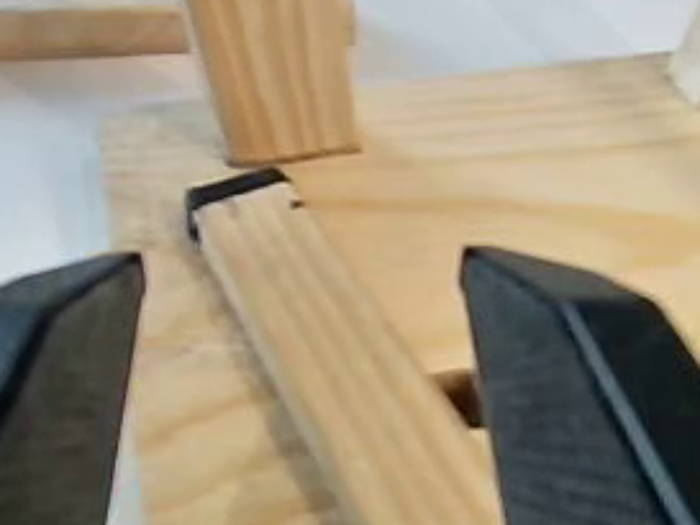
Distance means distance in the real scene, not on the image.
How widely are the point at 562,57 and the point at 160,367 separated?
0.681 ft

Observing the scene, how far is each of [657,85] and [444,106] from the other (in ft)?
0.22

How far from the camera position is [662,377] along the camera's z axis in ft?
0.23

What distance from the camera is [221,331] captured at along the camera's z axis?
0.16 meters

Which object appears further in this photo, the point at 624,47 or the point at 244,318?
the point at 624,47

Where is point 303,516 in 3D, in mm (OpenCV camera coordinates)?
(-8, 43, 132)

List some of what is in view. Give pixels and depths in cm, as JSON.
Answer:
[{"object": "loose crossbar", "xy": [365, 467], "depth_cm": 13.0}]

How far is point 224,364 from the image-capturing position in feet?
0.50

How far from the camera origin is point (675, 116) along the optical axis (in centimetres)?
22.8

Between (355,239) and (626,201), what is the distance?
7.0 cm

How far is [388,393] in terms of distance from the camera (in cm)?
14.0

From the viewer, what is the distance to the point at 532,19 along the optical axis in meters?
0.31

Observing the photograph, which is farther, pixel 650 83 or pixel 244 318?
pixel 650 83

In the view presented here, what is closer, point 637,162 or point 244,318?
point 244,318

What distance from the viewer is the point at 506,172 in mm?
204

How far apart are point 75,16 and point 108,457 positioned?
0.20 m

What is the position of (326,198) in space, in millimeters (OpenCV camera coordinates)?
(-6, -16, 190)

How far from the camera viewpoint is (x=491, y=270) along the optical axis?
9.8 cm
